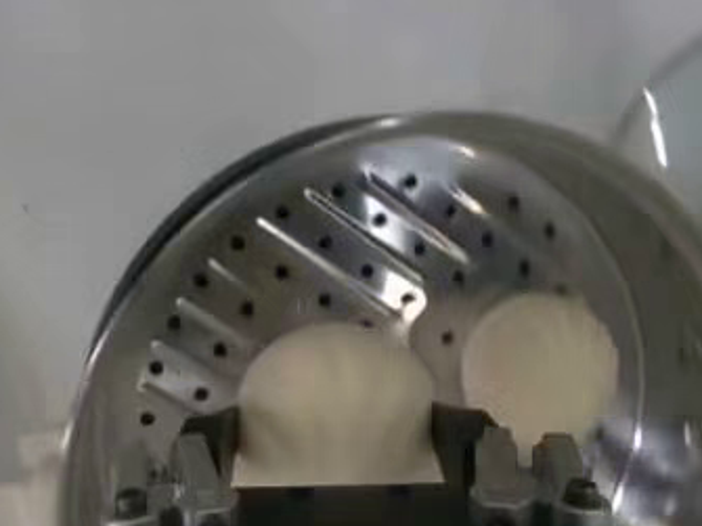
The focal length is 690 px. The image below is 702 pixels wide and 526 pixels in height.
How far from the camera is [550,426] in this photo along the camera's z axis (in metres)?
0.335

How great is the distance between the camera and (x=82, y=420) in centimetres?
24.4

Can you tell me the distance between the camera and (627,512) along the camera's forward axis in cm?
35.7

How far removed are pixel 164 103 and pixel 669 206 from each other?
302mm

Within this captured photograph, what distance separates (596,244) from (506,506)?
0.227m

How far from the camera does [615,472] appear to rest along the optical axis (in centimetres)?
36.7

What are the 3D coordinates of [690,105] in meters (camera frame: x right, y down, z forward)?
(0.249, -0.115, 0.520)

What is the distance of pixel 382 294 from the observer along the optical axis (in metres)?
0.334

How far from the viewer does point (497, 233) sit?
0.342 meters

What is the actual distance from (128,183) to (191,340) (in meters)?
0.166

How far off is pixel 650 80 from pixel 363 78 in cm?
21.3

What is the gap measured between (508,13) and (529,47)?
0.027 metres

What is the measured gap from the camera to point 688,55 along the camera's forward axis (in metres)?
0.512

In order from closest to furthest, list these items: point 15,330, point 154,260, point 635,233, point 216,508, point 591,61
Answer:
point 216,508 → point 154,260 → point 635,233 → point 15,330 → point 591,61

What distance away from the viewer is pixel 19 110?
0.416 m

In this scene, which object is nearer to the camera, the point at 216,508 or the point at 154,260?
the point at 216,508

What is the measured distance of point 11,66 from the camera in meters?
0.410

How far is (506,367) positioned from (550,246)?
6.5 cm

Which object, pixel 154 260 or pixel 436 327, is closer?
pixel 154 260

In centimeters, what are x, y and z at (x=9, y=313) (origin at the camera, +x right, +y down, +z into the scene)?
(-22.1, 3.2, 43.4)

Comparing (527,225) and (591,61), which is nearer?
(527,225)

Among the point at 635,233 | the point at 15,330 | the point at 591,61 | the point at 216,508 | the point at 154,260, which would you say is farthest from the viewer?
the point at 591,61

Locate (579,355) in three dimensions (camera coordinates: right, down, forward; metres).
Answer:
(0.109, 0.044, 0.334)
